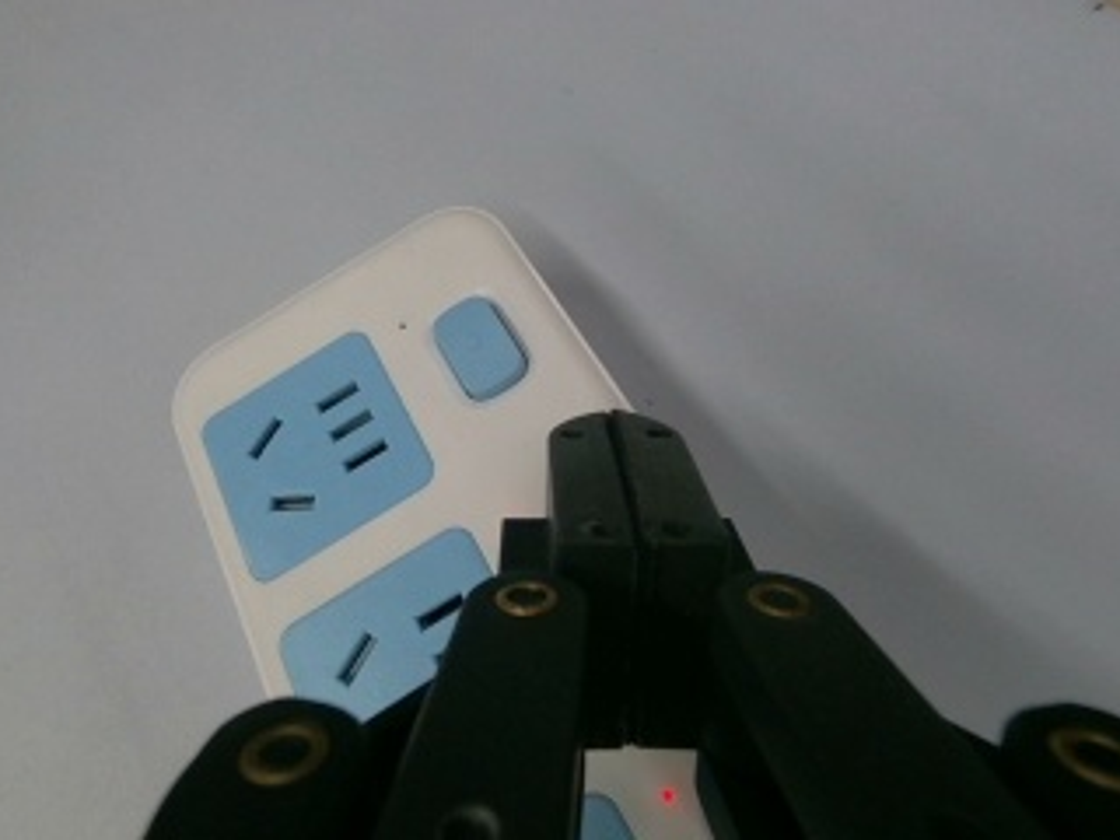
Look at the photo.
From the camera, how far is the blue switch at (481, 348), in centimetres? 13 centimetres
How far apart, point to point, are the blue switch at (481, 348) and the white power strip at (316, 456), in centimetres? 3 centimetres
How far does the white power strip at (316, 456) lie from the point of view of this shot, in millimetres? 126 millimetres
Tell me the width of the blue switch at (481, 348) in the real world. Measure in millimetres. 12 millimetres
